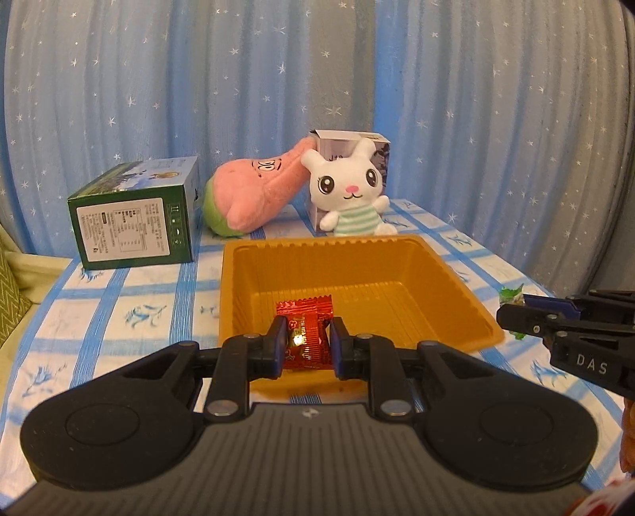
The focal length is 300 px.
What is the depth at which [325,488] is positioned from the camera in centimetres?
3.8

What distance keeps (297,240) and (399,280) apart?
6.37 inches

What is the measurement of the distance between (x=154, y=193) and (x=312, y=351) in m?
0.360

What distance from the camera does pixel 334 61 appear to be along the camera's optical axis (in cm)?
57.4

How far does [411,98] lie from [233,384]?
2.641ft

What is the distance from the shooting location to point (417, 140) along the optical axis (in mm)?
736

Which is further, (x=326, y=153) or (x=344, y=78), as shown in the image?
(x=344, y=78)

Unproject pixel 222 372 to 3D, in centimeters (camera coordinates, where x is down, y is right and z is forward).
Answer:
(3.4, -2.4, 7.5)

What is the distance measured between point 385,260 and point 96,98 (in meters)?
0.879

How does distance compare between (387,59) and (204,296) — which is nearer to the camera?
(204,296)

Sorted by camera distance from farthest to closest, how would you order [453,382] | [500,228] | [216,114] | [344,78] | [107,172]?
[500,228]
[216,114]
[344,78]
[107,172]
[453,382]

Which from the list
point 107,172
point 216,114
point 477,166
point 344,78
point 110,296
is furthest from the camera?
point 477,166

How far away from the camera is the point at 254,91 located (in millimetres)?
670

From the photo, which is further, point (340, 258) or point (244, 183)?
point (244, 183)

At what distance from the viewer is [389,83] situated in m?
0.673

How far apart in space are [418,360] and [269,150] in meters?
0.743

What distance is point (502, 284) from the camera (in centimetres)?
42.9

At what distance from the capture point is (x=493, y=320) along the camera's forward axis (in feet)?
0.868

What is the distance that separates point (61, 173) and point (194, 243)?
736mm

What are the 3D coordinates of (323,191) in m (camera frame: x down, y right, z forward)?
(-0.094, 0.022, 0.466)

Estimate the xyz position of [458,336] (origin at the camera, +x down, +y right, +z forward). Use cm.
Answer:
(9.9, 17.1, 30.0)

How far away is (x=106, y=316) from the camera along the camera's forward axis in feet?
1.026

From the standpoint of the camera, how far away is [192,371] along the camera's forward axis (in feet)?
0.275
